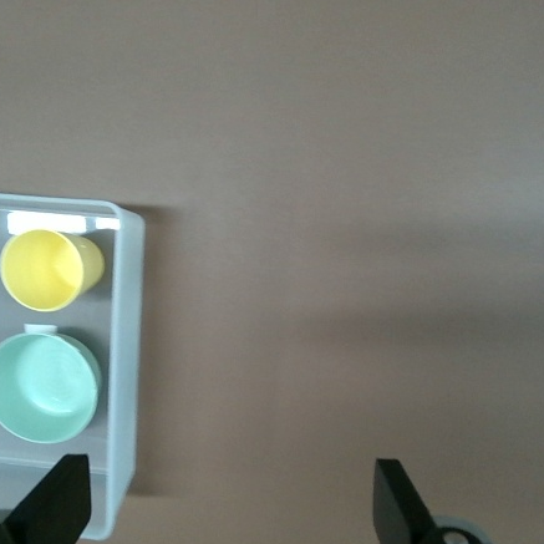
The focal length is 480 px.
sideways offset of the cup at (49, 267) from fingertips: Left 21.3 centimetres
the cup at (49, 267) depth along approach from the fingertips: 34.1 centimetres
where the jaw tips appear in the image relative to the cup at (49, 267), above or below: Below
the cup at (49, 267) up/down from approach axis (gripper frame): Up 7.0 centimetres
